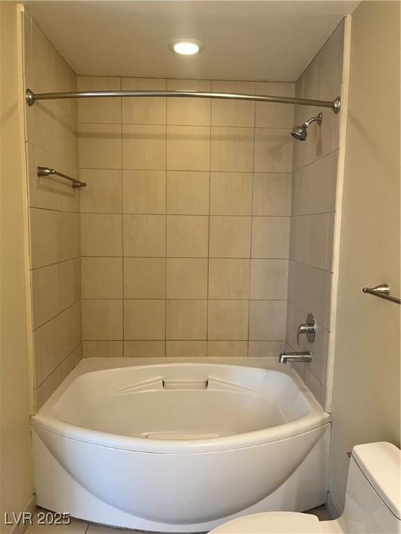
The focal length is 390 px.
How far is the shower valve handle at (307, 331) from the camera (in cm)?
200.8
